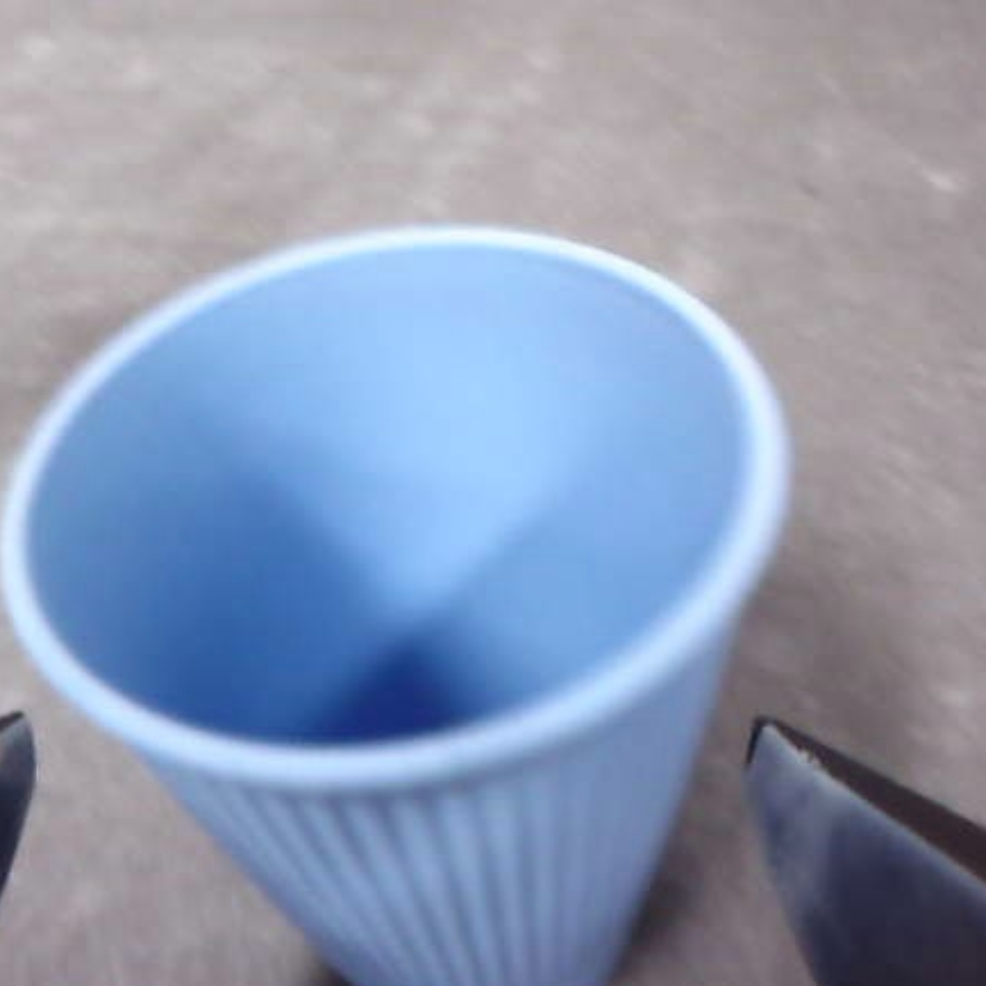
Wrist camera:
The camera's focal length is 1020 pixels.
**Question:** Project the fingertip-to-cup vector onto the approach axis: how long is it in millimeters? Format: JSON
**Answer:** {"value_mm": 30}

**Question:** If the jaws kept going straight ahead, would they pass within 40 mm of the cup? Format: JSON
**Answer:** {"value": true}

